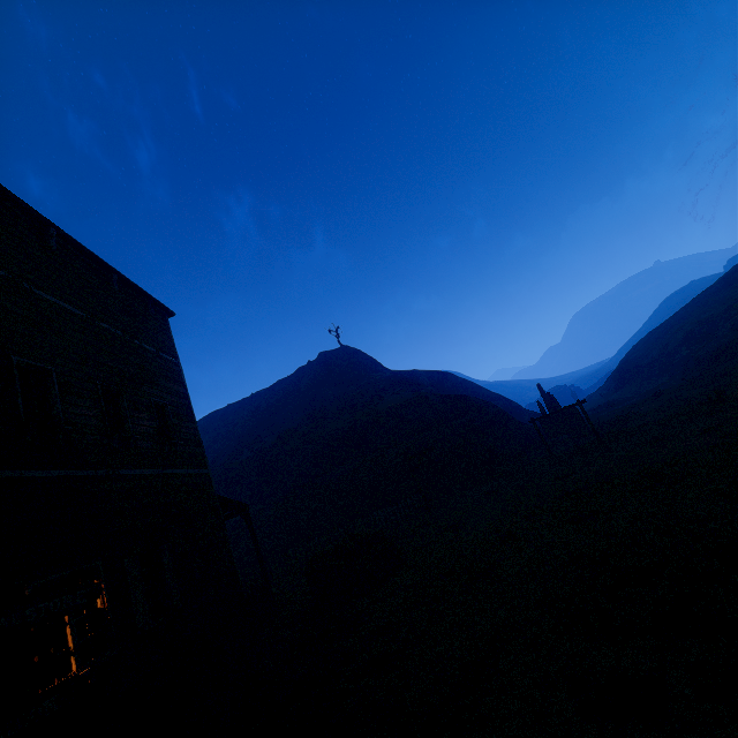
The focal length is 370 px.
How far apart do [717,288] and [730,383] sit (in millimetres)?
33991

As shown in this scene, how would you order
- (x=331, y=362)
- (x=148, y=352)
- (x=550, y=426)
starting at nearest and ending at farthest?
(x=148, y=352), (x=550, y=426), (x=331, y=362)

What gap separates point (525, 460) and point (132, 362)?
2018 cm

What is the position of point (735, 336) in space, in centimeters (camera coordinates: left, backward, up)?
(-2659, -2680, 239)

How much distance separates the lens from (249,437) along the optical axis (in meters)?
41.2

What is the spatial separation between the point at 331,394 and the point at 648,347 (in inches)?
1602

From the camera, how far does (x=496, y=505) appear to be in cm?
1382

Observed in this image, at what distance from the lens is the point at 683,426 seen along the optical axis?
14.1 meters

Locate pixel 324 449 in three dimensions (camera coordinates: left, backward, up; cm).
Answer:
(340, -2828, -614)

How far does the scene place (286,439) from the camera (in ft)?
109

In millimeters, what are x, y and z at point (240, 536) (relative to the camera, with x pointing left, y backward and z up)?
(7834, -22484, -10223)

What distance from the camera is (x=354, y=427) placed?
28.4 meters

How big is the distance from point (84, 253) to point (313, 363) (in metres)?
43.9

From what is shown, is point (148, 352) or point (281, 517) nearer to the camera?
point (148, 352)

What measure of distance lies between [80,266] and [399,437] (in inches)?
788

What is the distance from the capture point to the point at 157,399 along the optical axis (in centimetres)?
1071

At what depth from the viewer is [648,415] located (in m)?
20.1

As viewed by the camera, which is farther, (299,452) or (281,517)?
(299,452)

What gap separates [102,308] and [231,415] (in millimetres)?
47344

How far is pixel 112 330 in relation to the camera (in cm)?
994

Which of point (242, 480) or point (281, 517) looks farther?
point (242, 480)

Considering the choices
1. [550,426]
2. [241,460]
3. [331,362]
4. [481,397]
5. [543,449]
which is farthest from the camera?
[331,362]

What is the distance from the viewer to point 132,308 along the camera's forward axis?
11.4m
